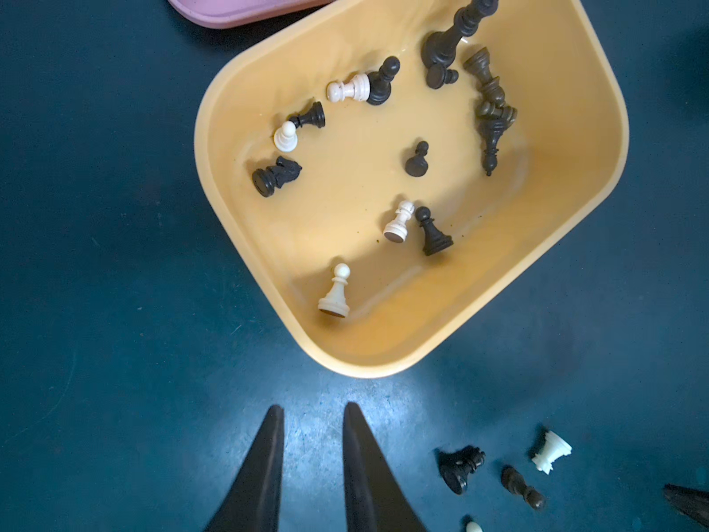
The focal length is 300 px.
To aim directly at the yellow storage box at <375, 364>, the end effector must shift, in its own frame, down.
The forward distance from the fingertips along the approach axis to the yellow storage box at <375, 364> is 46 mm.
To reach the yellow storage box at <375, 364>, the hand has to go right.
